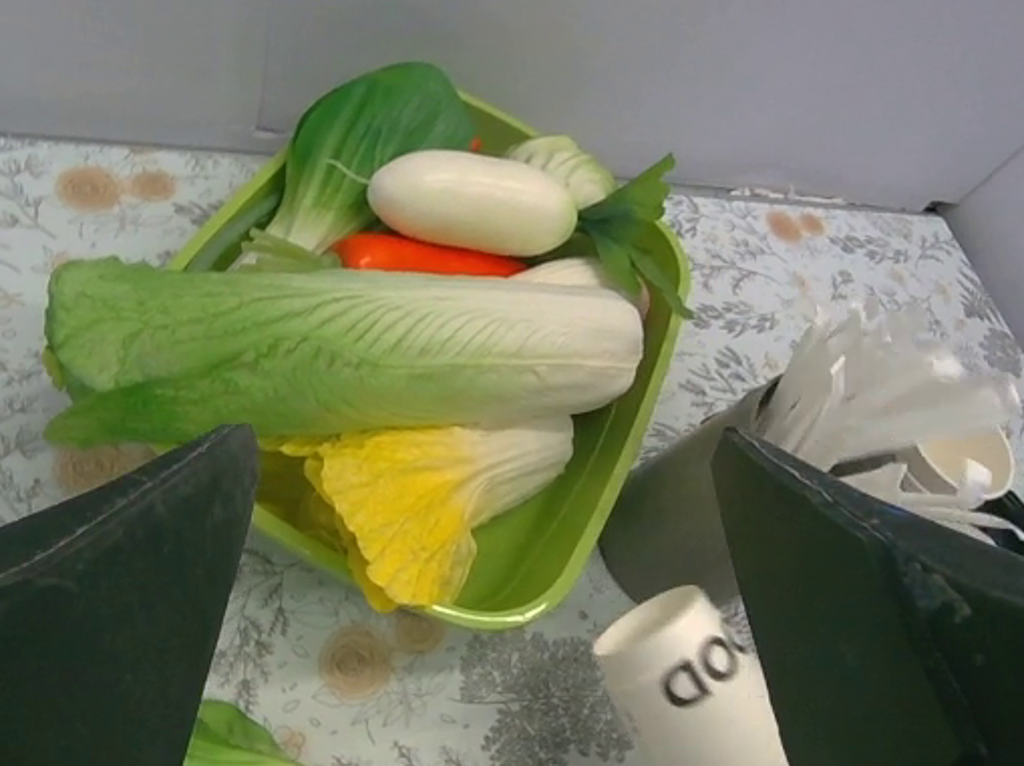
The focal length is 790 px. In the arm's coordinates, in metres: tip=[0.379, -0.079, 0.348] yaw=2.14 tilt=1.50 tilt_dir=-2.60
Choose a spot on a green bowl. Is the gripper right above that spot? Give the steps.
Green bowl: at (562, 553)
Where the gripper would land: (270, 726)
Offset right in the image ≈ 0.138 m
Offset up in the image ≈ 0.092 m
Image right, in the arm's axes = (cos(yaw), sin(yaw)) = (cos(2.14), sin(2.14)) = (-0.539, 0.842)
Image up, in the arm's axes = (-sin(yaw), cos(yaw)) = (-0.842, -0.539)
Move = offset right · image right + offset up · image up = 0.138 · (-0.539, 0.842) + 0.092 · (-0.842, -0.539) = (-0.152, 0.067) m
New position = tip + move = (0.379, -0.079) + (-0.152, 0.067) = (0.227, -0.012) m
Distance to move = √((-0.152)² + 0.067²) = 0.166 m
Lined up (within 0.02 m)? 0.166 ≥ 0.02, so no
